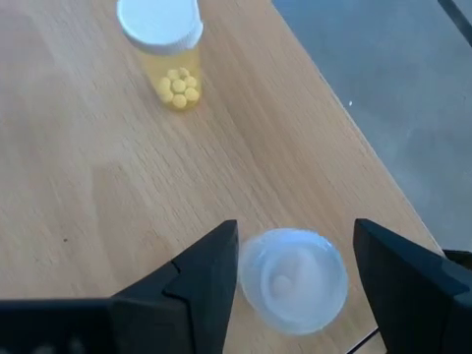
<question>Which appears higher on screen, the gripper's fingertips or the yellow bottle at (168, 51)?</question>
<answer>The yellow bottle at (168, 51).</answer>
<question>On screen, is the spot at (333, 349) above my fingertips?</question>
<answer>No.</answer>
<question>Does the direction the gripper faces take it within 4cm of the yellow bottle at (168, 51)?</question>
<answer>No.</answer>
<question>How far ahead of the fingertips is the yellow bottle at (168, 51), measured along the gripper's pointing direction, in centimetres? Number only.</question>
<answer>1.9</answer>
